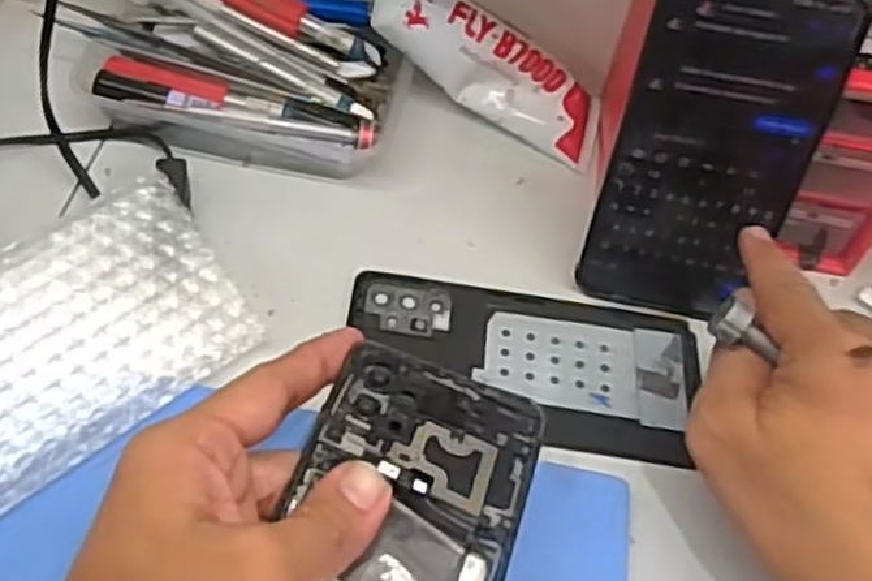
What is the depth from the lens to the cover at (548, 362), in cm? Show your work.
Opposite edges: (346, 320), (702, 379)
Real span across the line of sight ≈ 16.0 cm
Apparent span = √((702 − 346)² + (379 − 320)²) = 361 px
Focal length ≈ 930 px
Distance = focal length × real span ÷ apparent span = 930 × 16.0 ÷ 361 = 41.2 cm
